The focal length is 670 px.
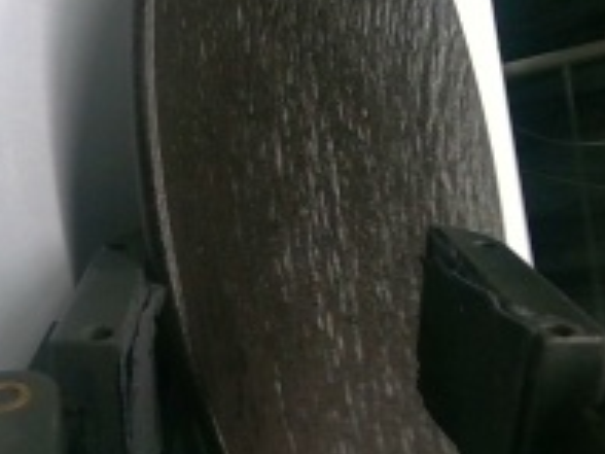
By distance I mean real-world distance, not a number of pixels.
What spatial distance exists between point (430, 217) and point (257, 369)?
0.121m

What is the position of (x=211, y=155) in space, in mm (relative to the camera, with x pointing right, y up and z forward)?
(-14, 11, 105)

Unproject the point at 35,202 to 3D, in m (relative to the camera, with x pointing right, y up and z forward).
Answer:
(-0.040, 0.004, 0.097)

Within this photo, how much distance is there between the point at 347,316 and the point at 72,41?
0.284ft

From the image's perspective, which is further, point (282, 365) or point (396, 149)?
point (396, 149)

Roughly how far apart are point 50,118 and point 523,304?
0.236 ft

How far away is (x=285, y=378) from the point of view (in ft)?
0.381

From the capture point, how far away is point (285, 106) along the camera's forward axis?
143 millimetres

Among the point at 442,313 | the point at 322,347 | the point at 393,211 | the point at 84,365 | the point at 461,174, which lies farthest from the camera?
the point at 461,174

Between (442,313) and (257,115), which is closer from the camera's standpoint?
(442,313)

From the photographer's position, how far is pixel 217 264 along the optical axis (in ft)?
0.331

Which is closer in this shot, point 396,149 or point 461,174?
point 396,149

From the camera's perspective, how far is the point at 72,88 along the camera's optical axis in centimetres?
10.5

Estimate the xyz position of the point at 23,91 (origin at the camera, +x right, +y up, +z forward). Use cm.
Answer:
(-4.2, 2.0, 9.7)

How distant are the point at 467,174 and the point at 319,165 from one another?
96 mm

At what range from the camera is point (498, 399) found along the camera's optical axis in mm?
76

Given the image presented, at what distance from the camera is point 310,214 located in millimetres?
149

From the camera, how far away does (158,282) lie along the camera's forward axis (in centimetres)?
8.2

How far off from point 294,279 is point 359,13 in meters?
0.091

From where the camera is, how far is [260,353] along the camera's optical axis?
109 millimetres

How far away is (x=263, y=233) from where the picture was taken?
12.1 centimetres

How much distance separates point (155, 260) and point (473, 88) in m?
0.196

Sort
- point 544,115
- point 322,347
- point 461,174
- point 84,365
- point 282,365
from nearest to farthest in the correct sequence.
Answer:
1. point 84,365
2. point 282,365
3. point 322,347
4. point 461,174
5. point 544,115
